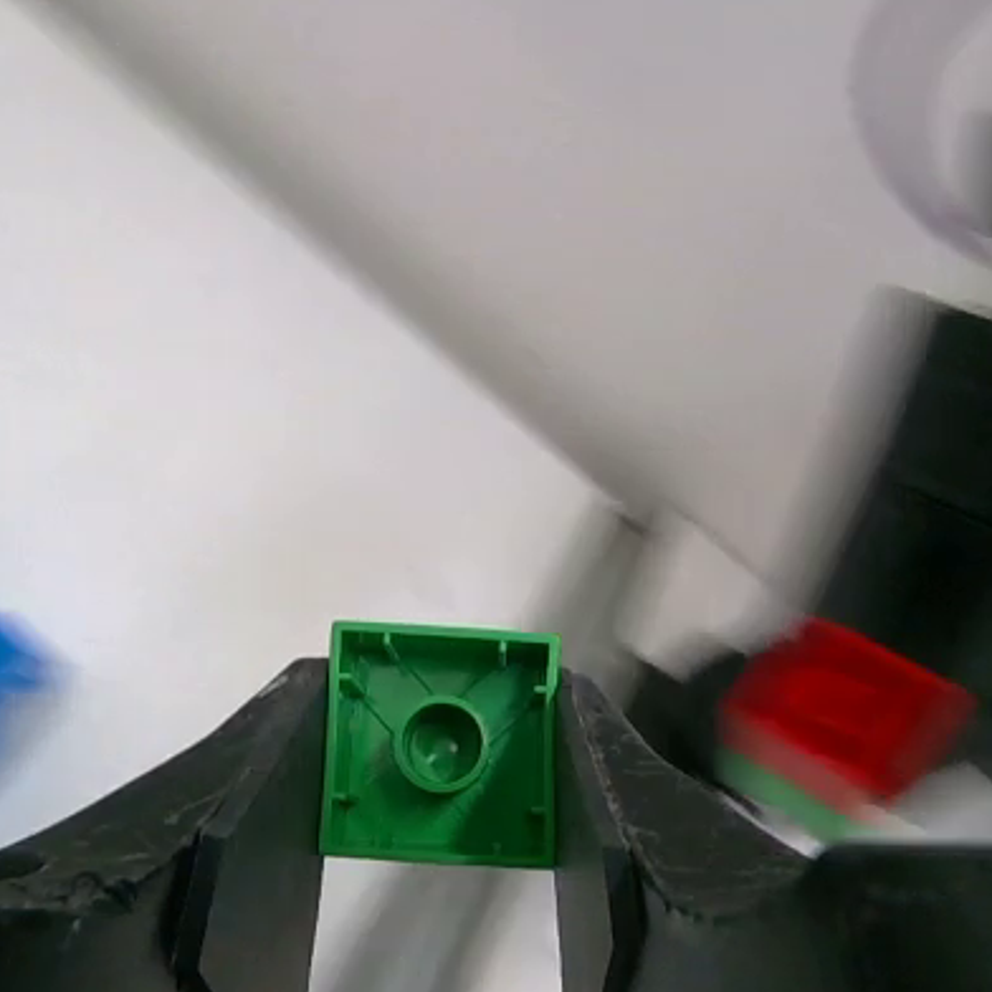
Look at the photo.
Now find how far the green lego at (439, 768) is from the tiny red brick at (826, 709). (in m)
Somewhere around 0.122 meters.

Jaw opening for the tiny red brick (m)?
0.048 meters

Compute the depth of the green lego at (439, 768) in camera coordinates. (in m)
The depth is 0.141 meters.

